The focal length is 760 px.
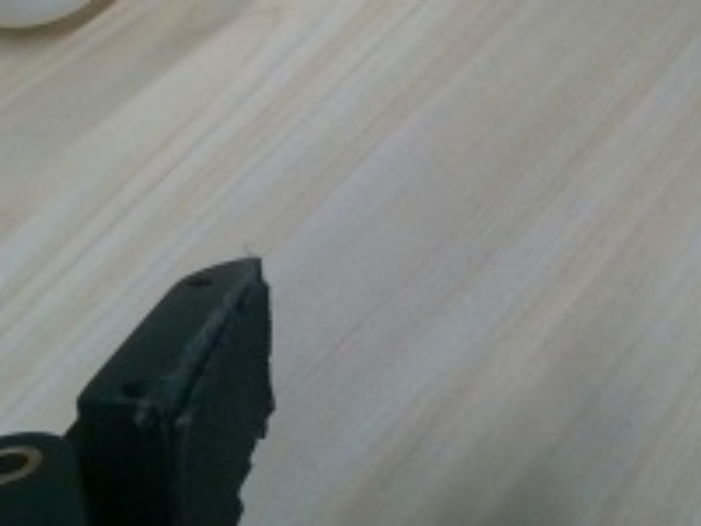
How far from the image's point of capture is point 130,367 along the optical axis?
7.5cm

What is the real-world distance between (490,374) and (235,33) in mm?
107

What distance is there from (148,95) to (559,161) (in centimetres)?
9.7

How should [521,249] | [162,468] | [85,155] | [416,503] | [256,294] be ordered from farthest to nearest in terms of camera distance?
[85,155] > [521,249] > [416,503] > [256,294] > [162,468]

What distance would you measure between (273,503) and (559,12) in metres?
0.135

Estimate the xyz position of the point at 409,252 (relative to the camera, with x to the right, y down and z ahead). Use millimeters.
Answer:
(13, -2, 156)

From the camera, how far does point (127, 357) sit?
7.7 centimetres

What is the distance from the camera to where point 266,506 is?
13.3 centimetres

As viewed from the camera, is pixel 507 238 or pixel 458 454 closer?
pixel 458 454

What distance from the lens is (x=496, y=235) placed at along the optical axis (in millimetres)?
156

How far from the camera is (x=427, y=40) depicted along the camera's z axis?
0.606 feet

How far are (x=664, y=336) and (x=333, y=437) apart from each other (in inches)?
2.61

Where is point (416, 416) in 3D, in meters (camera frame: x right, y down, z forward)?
(0.012, 0.028, 0.138)

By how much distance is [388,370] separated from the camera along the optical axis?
143mm

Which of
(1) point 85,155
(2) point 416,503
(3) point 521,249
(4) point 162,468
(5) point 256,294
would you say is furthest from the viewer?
(1) point 85,155

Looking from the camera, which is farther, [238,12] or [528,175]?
[238,12]

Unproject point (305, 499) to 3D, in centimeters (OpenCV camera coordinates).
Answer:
(-0.8, 4.1, 13.3)

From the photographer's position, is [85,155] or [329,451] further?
[85,155]

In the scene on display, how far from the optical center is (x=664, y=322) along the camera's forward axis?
0.469ft

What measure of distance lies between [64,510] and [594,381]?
102mm

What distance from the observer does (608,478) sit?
0.129 m

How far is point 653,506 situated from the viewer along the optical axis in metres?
0.127

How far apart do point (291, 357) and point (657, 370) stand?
0.070 m
